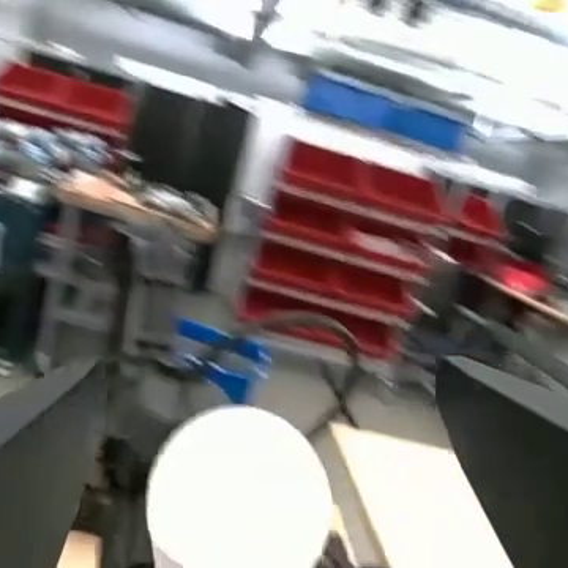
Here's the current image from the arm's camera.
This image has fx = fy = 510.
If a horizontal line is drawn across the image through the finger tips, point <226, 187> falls above it.
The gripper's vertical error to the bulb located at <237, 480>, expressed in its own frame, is 5cm down.
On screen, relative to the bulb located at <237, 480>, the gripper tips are higher.
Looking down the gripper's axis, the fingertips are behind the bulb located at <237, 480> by 3cm.
